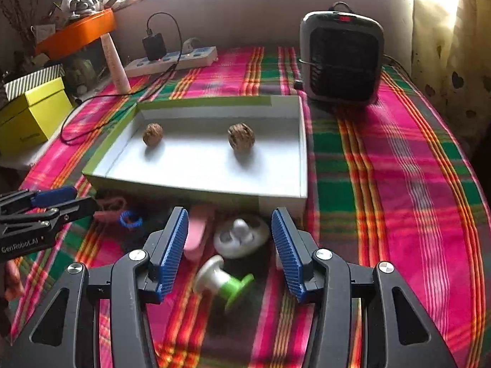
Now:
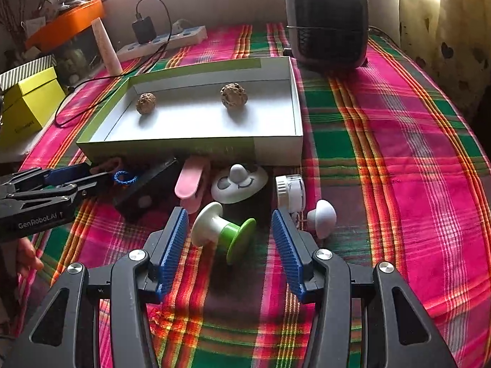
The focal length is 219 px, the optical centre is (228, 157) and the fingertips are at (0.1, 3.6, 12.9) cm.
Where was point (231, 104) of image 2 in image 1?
[238, 146]
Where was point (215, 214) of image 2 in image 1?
[216, 267]
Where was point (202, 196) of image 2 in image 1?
[204, 245]
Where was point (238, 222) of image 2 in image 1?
[238, 276]
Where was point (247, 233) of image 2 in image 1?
[245, 290]
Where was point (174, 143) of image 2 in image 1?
[179, 191]
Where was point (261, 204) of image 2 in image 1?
[260, 263]
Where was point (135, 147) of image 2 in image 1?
[140, 188]
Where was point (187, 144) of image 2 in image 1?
[192, 194]
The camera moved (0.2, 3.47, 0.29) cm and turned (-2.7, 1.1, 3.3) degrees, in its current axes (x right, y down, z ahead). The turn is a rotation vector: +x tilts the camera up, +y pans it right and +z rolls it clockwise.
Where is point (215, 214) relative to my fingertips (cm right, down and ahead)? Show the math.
Same point in image 1: (216, 267)
Lens distortion: too large to triangulate
Depth by eye: about 13.5 cm
Right of the camera = (x - centre x) * depth / focal length = (215 - 228) * 13.5 / 219 = -0.8 cm
Down from the camera = (y - centre y) * depth / focal length = (214 - 157) * 13.5 / 219 = 3.5 cm
Offset = (right, down, depth) - fingertips = (-0.8, 3.5, 13.5) - (0.1, 3.6, 12.9) = (-0.9, -0.1, 0.6) cm
If I closed now, would that point be between the fingertips? maybe
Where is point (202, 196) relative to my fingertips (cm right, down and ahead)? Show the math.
Same point in image 1: (204, 245)
Lens distortion: too large to triangulate
Depth by eye: about 17.0 cm
Right of the camera = (x - centre x) * depth / focal length = (202 - 228) * 17.0 / 219 = -2.0 cm
Down from the camera = (y - centre y) * depth / focal length = (196 - 157) * 17.0 / 219 = 3.0 cm
Offset = (right, down, depth) - fingertips = (-2.0, 3.0, 17.0) - (0.1, 3.6, 12.9) = (-2.1, -0.6, 4.1) cm
If I closed now, would that point be between the fingertips? no
